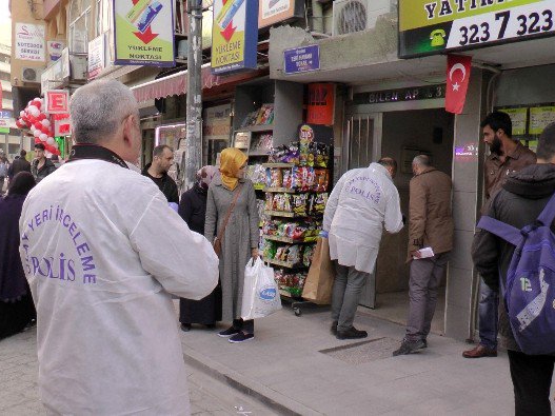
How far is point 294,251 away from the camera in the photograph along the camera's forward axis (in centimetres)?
714

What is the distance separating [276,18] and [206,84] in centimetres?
140

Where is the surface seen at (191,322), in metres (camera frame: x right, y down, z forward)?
(-0.95, 1.26, 6.39)

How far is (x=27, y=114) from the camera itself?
1790 centimetres

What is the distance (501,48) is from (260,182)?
3802 millimetres

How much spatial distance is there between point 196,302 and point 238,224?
3.33 ft

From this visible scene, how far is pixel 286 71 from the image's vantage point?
7.15 m

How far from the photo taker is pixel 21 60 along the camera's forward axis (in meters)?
25.3

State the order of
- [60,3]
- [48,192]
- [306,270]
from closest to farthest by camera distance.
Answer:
[48,192], [306,270], [60,3]

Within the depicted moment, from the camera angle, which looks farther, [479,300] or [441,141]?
[441,141]

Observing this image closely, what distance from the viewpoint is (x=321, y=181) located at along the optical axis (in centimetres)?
725

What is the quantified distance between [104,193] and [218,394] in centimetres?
330

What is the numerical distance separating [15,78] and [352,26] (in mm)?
21973

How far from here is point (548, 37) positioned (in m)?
4.33

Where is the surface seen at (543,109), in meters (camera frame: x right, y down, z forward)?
(2.47, -0.92, 5.42)

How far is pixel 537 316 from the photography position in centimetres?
271

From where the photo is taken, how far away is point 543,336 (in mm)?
2708

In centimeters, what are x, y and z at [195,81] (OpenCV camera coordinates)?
(-108, -167, 770)

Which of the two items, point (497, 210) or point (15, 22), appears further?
point (15, 22)

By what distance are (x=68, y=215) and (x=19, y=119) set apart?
813 inches

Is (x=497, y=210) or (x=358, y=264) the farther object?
(x=358, y=264)

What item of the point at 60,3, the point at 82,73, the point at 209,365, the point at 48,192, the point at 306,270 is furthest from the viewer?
the point at 60,3

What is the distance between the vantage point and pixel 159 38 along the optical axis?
367 inches
